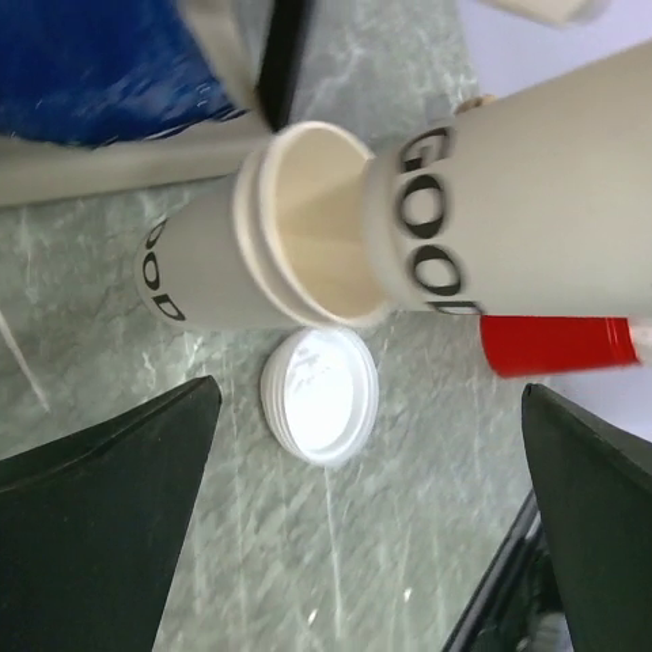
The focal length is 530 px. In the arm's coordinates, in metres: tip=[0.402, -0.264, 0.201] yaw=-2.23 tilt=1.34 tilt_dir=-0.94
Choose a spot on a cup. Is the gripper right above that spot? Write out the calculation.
Cup: pixel (209, 270)
Going straight down, the gripper lands at: (98, 438)
Offset right in the picture ≈ 0.001 m
Offset up in the picture ≈ 0.065 m
Picture right, in the arm's axes = (cos(yaw), sin(yaw)) = (cos(-2.23), sin(-2.23)) = (-0.612, -0.790)
Picture up, in the arm's axes = (-sin(yaw), cos(yaw)) = (0.790, -0.612)
Move = offset right × picture right + offset up × picture up = 0.001 × (-0.612, -0.790) + 0.065 × (0.790, -0.612) = (0.051, -0.041) m
Target = tip + move = (0.402, -0.264) + (0.051, -0.041) = (0.453, -0.305) m
Distance to move = √(0.051² + (-0.041)²) = 0.065 m
Lined up (within 0.02 m)? 0.065 ≥ 0.02, so no
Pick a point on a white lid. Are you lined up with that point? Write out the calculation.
White lid: pixel (318, 383)
Going straight down, the gripper lands at: (98, 438)
Offset right in the picture ≈ 0.130 m
Offset up in the picture ≈ 0.050 m
Picture right, in the arm's axes = (cos(yaw), sin(yaw)) = (cos(-2.23), sin(-2.23)) = (-0.612, -0.790)
Picture up, in the arm's axes = (-sin(yaw), cos(yaw)) = (0.790, -0.612)
Move = offset right × picture right + offset up × picture up = 0.130 × (-0.612, -0.790) + 0.050 × (0.790, -0.612) = (-0.040, -0.133) m
Target = tip + move = (0.402, -0.264) + (-0.040, -0.133) = (0.362, -0.397) m
Distance to move = √((-0.040)² + (-0.133)²) = 0.139 m
Lined up (within 0.02 m)? 0.139 ≥ 0.02, so no
